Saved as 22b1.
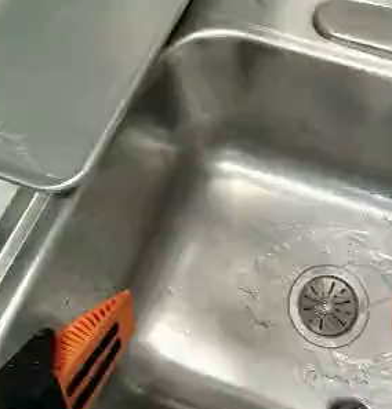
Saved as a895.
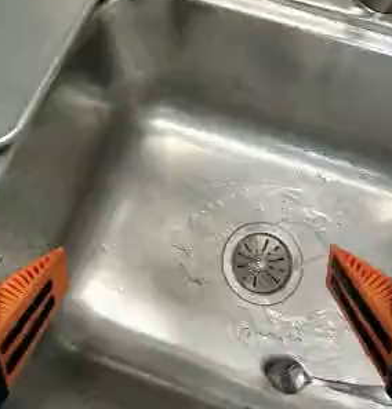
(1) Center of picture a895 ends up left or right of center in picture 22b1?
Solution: right
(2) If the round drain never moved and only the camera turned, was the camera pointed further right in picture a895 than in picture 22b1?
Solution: yes
